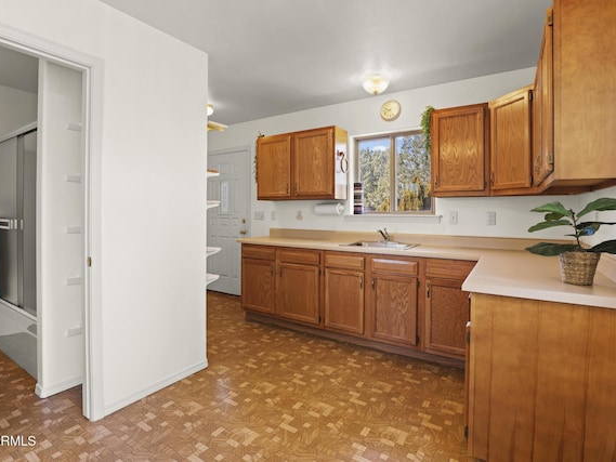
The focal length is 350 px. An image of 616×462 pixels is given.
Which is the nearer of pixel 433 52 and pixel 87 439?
pixel 87 439

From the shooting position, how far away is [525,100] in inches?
97.3

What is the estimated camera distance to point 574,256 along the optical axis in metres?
1.55

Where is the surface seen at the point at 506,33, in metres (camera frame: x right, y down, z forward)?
(1.34, -1.34, 2.40)

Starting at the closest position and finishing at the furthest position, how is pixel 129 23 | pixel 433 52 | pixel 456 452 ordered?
pixel 456 452, pixel 129 23, pixel 433 52

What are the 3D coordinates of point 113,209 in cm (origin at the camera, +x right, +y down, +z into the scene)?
(-116, -13, 209)

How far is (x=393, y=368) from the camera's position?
8.99 ft

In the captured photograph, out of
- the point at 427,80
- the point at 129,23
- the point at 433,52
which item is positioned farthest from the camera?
the point at 427,80

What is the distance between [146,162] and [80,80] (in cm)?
75

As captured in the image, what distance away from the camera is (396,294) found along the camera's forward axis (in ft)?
9.58

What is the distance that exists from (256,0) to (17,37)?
4.01 feet

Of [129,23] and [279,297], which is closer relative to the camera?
[129,23]

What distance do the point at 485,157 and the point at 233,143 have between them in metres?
3.26

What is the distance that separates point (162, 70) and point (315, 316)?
2.38 metres

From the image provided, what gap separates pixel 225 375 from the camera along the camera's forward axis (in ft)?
8.42

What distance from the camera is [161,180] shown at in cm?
236

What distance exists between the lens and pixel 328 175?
11.7 feet

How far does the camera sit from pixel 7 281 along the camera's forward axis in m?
3.03

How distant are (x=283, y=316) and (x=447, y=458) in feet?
6.83

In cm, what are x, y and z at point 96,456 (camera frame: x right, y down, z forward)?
(-103, 110, 171)

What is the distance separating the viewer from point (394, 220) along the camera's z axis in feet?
11.7

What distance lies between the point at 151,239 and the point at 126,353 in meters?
0.72
